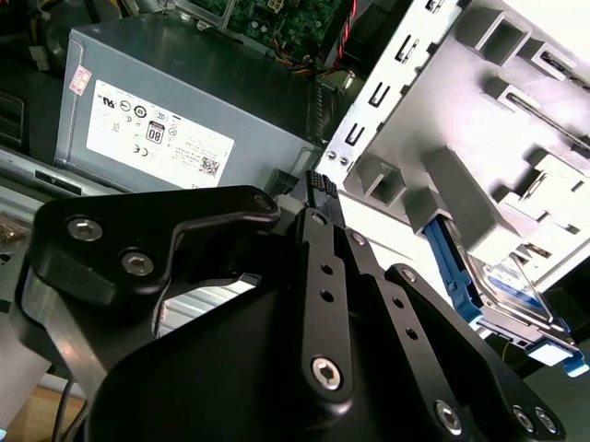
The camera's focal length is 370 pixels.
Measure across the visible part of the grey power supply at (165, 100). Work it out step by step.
True size ≈ 15.9 cm
Endpoints: (62, 104), (311, 96)
Apparent size = sqrt((311 - 62)^2 + (104 - 96)^2) = 249 px
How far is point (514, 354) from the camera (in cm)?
176.2
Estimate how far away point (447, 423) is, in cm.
6.4
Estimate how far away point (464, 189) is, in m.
0.298
